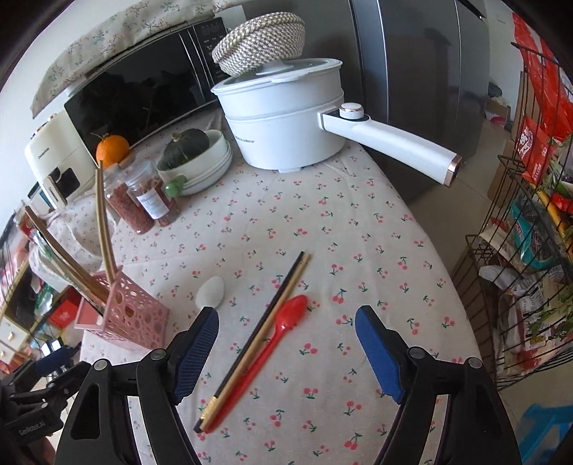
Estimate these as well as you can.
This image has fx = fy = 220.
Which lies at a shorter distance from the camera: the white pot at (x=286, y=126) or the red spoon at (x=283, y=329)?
The red spoon, by the look of it.

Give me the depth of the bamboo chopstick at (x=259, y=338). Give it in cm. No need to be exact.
Depth: 21 cm.

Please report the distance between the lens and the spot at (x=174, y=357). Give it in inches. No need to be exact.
3 in, roughly.

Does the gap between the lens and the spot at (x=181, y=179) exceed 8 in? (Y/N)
Y.

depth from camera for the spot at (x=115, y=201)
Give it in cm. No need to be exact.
Somewhere near 30 cm.

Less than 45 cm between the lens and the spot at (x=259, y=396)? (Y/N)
Y.

